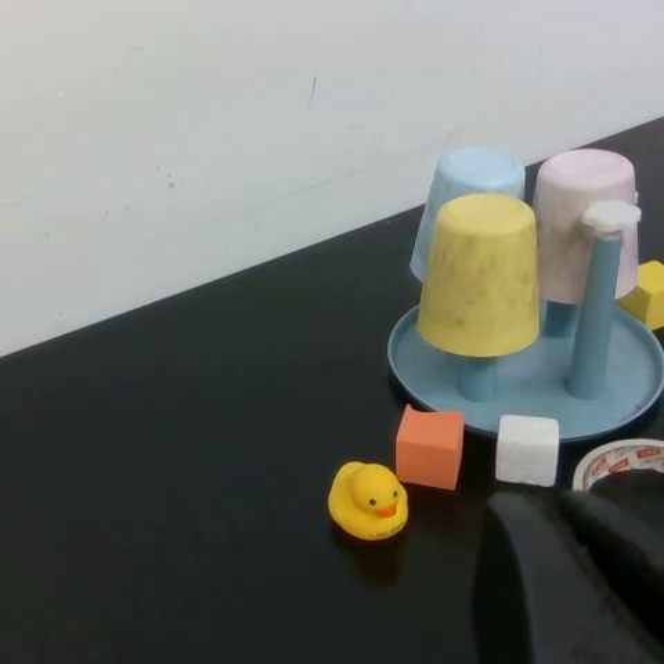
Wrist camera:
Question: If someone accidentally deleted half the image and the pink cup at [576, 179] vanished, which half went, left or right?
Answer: Right

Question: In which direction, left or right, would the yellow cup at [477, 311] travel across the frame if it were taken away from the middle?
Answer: Right

